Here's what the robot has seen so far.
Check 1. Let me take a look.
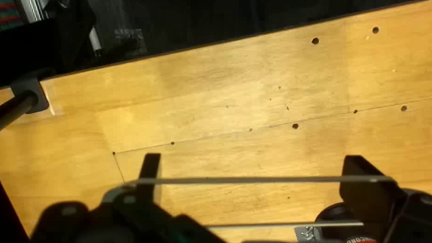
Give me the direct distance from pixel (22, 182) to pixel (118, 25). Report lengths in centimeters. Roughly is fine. 100
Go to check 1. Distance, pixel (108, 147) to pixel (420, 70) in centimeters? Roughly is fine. 50
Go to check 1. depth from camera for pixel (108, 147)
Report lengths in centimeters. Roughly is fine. 58
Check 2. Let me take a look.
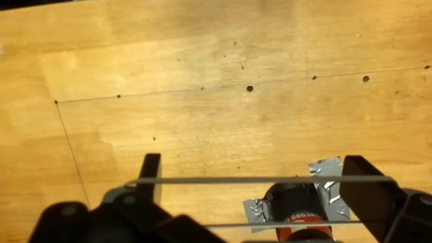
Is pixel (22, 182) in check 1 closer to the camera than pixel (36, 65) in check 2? Nope.
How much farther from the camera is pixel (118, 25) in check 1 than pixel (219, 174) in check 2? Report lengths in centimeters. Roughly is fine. 89
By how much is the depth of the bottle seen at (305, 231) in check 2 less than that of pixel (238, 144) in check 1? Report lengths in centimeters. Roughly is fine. 10
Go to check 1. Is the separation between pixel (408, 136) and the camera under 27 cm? Nope.
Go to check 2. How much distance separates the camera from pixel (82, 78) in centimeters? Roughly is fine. 52
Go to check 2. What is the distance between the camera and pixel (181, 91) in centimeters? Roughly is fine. 52
